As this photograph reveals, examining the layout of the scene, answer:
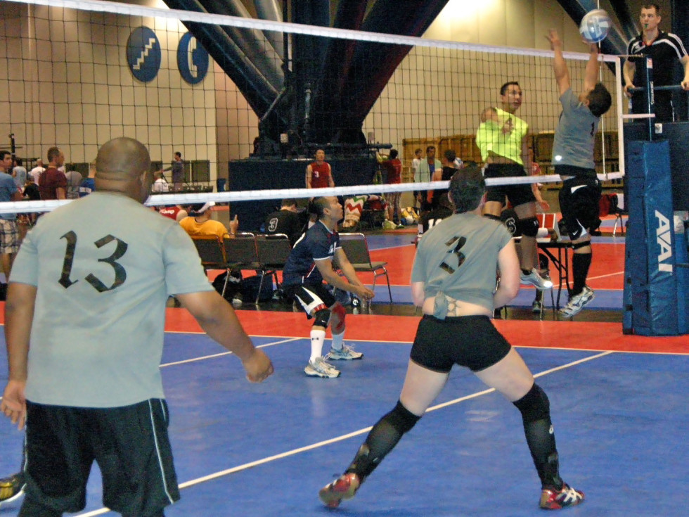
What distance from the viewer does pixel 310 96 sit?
1764cm

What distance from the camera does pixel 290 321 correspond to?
9.89 meters

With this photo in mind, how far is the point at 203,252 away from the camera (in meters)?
11.0

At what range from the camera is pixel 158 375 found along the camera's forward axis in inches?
116

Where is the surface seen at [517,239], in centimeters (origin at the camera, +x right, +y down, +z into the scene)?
(179, -20, 1016)

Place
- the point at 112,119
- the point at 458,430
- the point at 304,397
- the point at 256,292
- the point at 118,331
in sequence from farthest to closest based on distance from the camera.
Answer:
the point at 112,119, the point at 256,292, the point at 304,397, the point at 458,430, the point at 118,331

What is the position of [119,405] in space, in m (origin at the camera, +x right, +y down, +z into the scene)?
(-0.64, 0.42, 2.81)

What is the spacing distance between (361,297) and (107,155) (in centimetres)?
444

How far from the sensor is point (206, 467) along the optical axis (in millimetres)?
4883

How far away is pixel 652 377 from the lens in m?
6.78

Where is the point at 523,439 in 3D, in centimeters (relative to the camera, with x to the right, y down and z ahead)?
(96, 97, 526)

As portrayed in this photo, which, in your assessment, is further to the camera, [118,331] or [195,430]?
[195,430]

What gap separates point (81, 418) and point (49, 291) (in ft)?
1.24

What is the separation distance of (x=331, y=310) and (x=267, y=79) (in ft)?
40.4

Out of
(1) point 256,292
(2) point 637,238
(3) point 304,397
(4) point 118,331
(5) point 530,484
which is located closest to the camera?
(4) point 118,331

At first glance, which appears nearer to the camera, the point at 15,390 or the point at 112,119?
the point at 15,390

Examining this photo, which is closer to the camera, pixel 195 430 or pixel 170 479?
pixel 170 479

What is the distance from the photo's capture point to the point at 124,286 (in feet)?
9.27

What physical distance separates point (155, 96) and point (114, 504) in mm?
25993

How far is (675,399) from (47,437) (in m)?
4.38

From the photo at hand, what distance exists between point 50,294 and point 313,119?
15.4 metres

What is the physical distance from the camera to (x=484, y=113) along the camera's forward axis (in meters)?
8.50

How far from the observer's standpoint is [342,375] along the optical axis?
718 centimetres
